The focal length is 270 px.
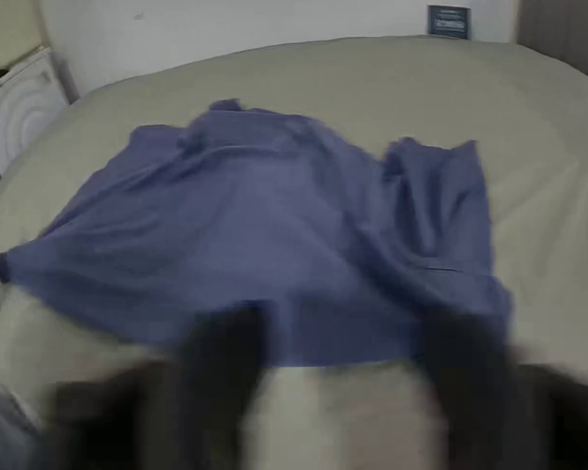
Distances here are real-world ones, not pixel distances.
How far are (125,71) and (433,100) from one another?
1.433m

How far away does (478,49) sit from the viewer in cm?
56.6

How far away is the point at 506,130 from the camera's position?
29.2 cm

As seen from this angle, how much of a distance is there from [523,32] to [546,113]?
2.432 ft

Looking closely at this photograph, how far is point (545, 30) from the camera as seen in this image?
45.4 centimetres

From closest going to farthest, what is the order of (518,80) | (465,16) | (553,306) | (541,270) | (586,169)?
1. (553,306)
2. (541,270)
3. (586,169)
4. (518,80)
5. (465,16)

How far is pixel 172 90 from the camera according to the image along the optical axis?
0.650 meters

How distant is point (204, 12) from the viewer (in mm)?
816

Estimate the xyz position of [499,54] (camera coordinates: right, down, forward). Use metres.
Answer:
(0.606, -0.530, 0.525)

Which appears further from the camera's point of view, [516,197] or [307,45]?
[307,45]

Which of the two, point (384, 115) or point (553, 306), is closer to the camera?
point (553, 306)

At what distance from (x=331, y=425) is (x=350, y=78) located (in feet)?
1.865

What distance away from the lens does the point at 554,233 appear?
7.30 inches

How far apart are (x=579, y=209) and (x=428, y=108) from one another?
276 millimetres

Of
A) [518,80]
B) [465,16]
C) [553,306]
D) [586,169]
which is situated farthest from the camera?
[465,16]

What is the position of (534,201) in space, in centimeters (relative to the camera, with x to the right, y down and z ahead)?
(25.4, -2.5, 21.3)

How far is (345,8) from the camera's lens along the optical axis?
731 mm

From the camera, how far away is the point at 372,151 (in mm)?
317

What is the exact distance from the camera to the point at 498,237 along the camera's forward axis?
0.205 metres

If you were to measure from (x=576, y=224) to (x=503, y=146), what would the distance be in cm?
14.9

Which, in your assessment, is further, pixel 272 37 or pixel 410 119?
pixel 272 37

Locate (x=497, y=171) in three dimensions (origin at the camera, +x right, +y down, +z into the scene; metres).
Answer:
(0.235, -0.066, 0.251)

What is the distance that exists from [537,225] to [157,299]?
1.121ft
